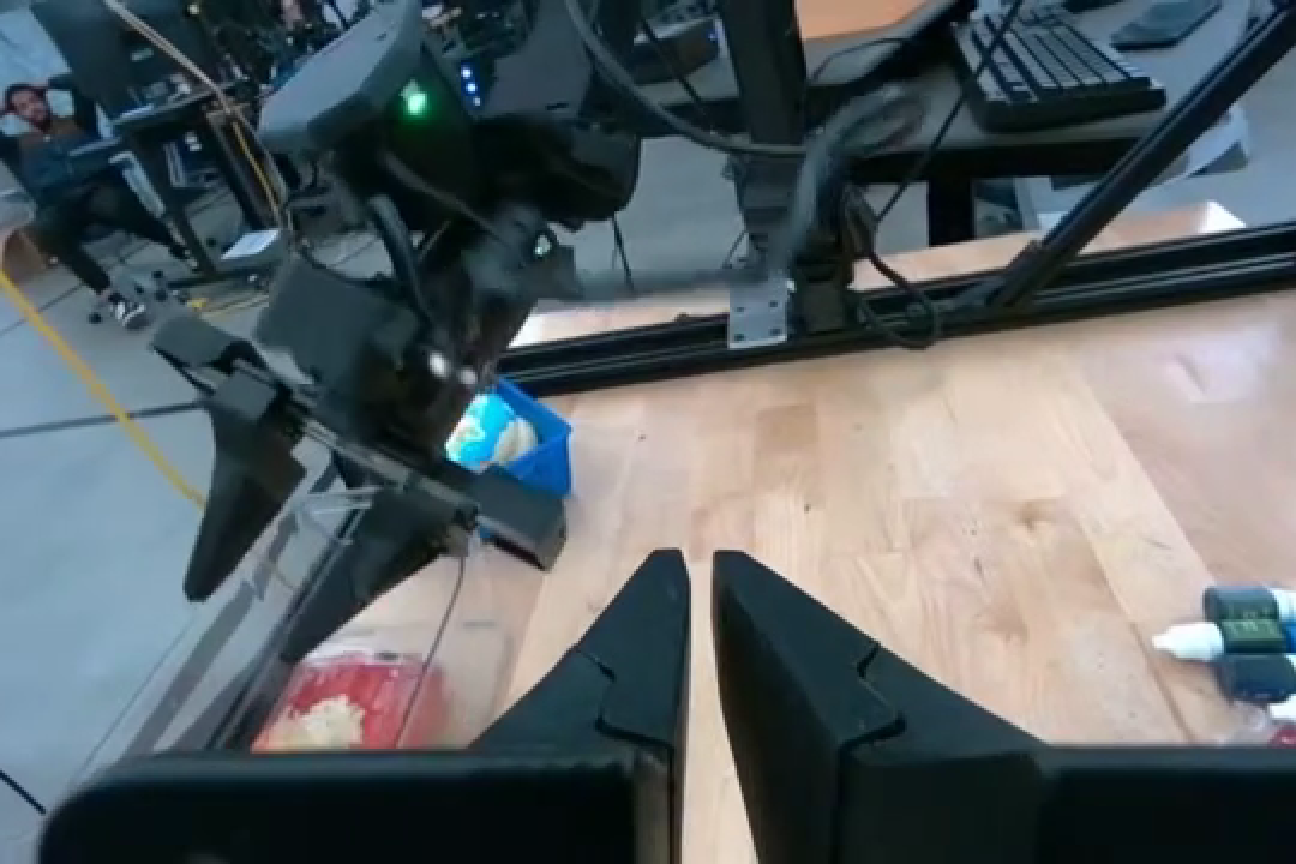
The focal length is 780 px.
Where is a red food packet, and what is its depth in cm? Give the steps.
Pixel: (356, 687)
Endpoints: (280, 701), (443, 696)
Size in pixels = √((443 - 280)² + (701 - 696)²) = 163 px
Physical size ≈ 8.8 cm
Distance = focal length · physical size / size in pixels = 780 · 8.8 / 163 = 42.1 cm
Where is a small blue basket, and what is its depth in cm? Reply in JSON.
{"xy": [553, 433], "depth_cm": 57.5}
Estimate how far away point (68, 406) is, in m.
3.378
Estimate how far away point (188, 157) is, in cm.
405.7
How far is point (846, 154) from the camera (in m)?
0.584
